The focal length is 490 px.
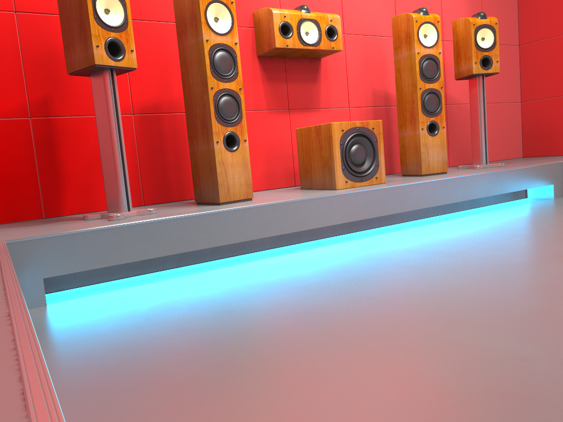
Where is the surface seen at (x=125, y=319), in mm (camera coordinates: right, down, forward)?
(-482, 334, 1502)

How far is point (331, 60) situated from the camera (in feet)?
10.8

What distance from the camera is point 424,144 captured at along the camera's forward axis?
3.08 metres

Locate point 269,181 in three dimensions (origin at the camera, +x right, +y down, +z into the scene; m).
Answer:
(-0.08, -0.19, 3.10)

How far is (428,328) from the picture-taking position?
3.98ft

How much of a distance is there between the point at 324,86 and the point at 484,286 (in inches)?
82.7

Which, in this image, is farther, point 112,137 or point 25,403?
point 112,137

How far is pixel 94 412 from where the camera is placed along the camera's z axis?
3.07 feet

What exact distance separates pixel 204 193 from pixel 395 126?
5.97ft

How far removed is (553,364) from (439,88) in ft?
7.97

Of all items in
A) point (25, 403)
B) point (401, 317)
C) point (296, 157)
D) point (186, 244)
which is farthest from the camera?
point (296, 157)

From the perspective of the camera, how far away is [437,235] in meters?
2.41

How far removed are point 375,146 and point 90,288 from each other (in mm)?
1646

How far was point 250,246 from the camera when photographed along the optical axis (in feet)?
7.82

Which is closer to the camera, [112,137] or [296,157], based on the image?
[112,137]

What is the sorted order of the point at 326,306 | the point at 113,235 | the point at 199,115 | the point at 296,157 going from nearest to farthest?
the point at 326,306 → the point at 113,235 → the point at 199,115 → the point at 296,157

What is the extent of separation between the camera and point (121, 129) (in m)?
2.12

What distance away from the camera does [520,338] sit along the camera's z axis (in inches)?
43.5

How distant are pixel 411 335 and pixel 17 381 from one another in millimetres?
902

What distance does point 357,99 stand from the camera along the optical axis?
343 centimetres

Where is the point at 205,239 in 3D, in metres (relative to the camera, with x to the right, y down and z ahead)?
(-0.32, 0.12, 2.05)

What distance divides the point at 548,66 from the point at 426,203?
2.39m

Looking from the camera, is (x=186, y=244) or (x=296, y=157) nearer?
(x=186, y=244)
